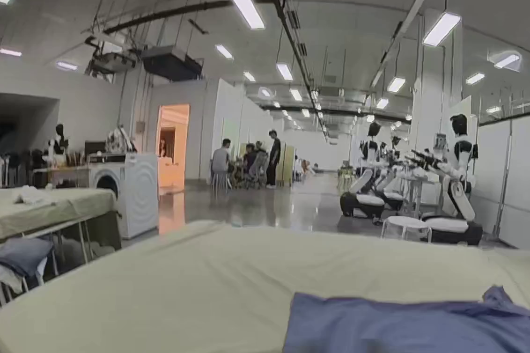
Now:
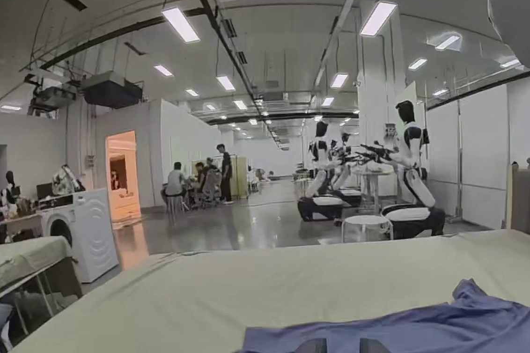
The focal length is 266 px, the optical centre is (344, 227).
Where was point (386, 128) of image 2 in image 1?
[437, 138]
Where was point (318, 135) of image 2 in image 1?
[370, 135]
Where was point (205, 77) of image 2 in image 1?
[264, 64]
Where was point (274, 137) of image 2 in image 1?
[324, 131]
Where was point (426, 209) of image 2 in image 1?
[465, 223]
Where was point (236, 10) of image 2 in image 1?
[302, 3]
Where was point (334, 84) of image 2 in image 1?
[390, 88]
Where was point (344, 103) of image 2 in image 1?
[398, 108]
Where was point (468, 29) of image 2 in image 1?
out of view
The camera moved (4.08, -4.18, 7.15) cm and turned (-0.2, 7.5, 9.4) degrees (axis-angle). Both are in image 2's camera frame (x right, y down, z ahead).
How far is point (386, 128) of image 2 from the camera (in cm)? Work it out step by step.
Same point in image 1: (437, 138)
Lens distortion: too large to triangulate
Depth ~ 605.2 cm
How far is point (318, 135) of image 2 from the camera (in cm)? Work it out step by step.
Same point in image 1: (370, 135)
Lens distortion: small
Corrected for the turn = (370, 135) rotated by (0.2, -7.5, -9.4) degrees = (320, 134)
Disparity in x = 320 - 318 = 2 px, too small to triangulate
Depth ~ 407.4 cm
